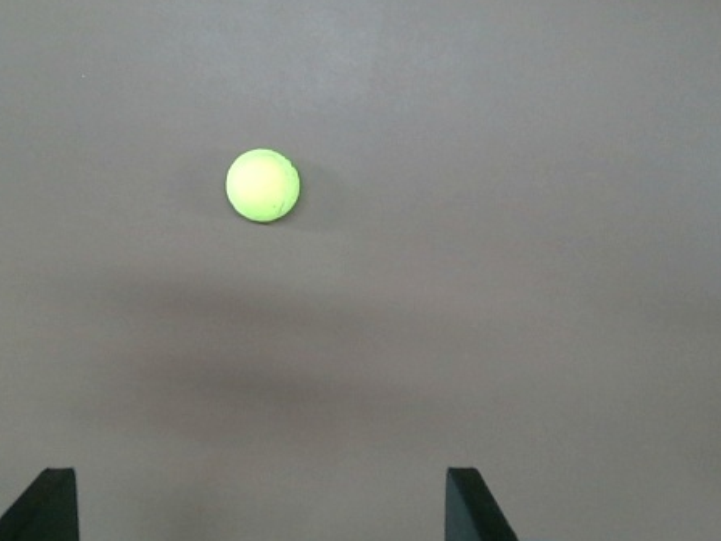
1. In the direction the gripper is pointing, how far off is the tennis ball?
40.1 cm
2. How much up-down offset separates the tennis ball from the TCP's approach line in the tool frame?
up 7.7 cm
